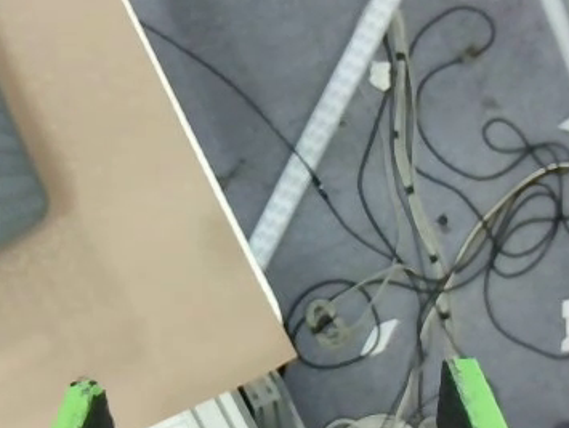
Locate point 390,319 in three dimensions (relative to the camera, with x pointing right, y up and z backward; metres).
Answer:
(0.262, -0.260, -1.403)

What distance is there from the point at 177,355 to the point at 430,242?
105.6 cm

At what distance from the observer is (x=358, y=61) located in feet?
4.319

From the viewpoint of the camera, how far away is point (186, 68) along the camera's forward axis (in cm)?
130.9

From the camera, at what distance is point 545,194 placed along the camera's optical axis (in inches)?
55.80

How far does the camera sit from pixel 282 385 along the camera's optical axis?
4.515ft

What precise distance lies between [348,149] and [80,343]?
100.9 centimetres

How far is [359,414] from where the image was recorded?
141.8 centimetres

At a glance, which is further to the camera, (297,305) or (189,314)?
(297,305)

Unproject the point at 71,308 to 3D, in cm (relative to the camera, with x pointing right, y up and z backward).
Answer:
(-16.6, -7.2, -42.8)

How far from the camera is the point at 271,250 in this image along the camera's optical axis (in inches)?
53.10

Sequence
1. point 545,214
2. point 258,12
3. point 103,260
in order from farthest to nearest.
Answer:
point 545,214, point 258,12, point 103,260

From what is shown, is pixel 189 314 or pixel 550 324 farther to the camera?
pixel 550 324

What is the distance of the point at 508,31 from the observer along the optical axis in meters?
1.371

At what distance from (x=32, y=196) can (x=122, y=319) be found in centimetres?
11.8

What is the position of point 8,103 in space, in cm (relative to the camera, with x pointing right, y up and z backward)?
(-21.3, 8.8, -41.2)

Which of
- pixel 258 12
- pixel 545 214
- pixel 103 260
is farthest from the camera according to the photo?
pixel 545 214

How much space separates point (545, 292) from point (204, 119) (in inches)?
38.96

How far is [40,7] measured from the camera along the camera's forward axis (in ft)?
1.333

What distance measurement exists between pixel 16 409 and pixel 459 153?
1.198 m

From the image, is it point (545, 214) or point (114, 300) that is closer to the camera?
point (114, 300)

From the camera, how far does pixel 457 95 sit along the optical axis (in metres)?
1.372

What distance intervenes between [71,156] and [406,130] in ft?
3.481
